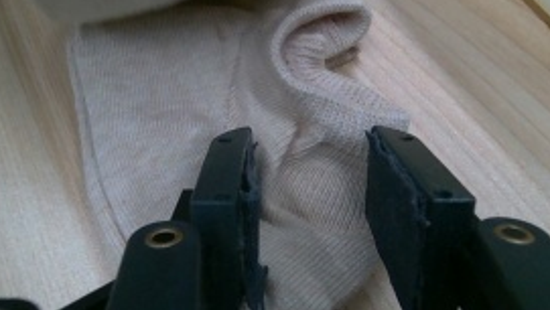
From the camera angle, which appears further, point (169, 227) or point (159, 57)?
point (159, 57)

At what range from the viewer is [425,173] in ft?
0.243

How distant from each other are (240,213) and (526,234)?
4.3cm

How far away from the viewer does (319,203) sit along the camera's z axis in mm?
96

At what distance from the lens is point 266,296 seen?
0.291 feet

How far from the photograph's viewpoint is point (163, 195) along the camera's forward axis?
0.328 ft

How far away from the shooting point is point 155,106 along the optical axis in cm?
11.2

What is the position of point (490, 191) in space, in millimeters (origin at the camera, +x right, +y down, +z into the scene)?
(57, 10, 116)

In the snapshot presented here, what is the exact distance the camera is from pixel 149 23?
124 mm

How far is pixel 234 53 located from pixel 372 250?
62 mm

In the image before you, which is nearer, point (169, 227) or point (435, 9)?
point (169, 227)

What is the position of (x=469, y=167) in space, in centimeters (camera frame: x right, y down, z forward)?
(5.3, 0.3, 11.9)

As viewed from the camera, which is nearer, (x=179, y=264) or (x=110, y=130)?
(x=179, y=264)

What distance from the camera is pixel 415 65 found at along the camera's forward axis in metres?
0.133

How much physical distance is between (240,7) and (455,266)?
0.090 meters

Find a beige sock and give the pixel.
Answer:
[250,124]

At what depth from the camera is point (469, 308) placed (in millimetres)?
67

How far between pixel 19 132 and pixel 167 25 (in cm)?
5.3
